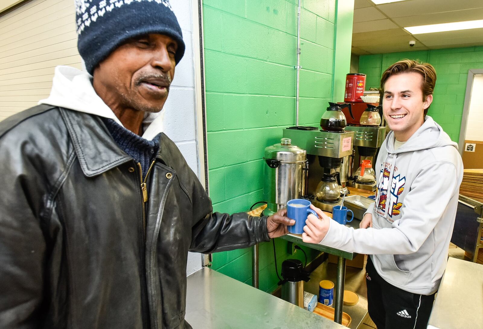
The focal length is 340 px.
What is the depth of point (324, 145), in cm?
173.0
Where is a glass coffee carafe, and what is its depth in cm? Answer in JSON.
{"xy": [328, 188], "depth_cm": 179.1}
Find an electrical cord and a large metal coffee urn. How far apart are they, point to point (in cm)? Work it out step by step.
Electrical cord: at (276, 263), depth ≈ 204.2 cm
Large metal coffee urn: at (283, 175), depth ≈ 166.0 cm
Gap in the image plane ≈ 53.7 cm
Depth gap = 204.2 - 166.0 = 38.2 cm
Total distance = sqrt(gap in the image plane^2 + depth gap^2) = sqrt(53.7^2 + 38.2^2) = 65.9 cm
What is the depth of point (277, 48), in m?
1.828
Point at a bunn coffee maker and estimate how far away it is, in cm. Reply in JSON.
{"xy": [325, 155], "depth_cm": 173.7}
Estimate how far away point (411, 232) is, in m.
1.168
